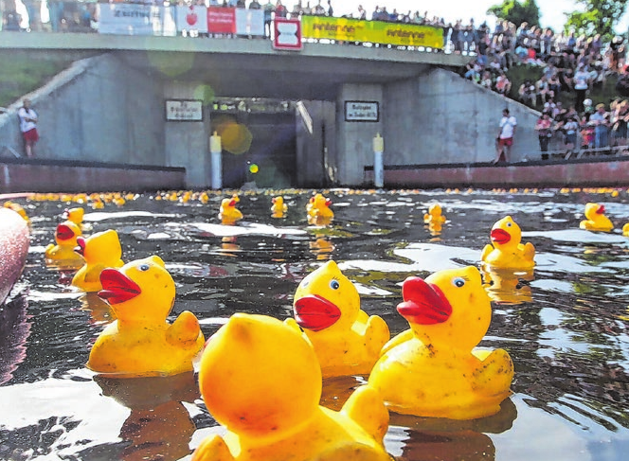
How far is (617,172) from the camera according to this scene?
17324 millimetres

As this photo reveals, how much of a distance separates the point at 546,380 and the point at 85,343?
7.65 feet

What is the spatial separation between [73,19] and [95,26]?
0.78m

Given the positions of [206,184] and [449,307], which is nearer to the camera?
[449,307]

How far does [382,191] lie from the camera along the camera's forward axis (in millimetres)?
23031

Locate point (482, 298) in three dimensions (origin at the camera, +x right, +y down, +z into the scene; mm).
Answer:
(642, 261, 2474)

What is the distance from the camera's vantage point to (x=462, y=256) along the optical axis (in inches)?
250

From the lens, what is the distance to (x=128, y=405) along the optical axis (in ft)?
8.28

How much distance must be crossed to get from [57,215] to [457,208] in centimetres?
733

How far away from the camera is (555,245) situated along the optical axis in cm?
699

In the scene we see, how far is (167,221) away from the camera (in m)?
10.3

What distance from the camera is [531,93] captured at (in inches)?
1055

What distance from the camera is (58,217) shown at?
10793 mm

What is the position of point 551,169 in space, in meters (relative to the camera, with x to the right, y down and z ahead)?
(6.92, -1.76, 19.10)

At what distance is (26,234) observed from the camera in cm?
548

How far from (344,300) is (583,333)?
1.43 m

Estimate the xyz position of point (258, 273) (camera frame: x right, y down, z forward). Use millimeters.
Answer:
(-482, 364, 5483)

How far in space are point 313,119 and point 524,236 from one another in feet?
93.8

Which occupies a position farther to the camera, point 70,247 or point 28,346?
point 70,247

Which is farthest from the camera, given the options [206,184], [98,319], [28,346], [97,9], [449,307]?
[206,184]

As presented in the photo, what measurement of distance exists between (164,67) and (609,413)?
25.1 metres

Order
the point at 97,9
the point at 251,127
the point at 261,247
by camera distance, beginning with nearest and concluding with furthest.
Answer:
1. the point at 261,247
2. the point at 97,9
3. the point at 251,127

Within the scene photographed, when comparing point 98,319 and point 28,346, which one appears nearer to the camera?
point 28,346
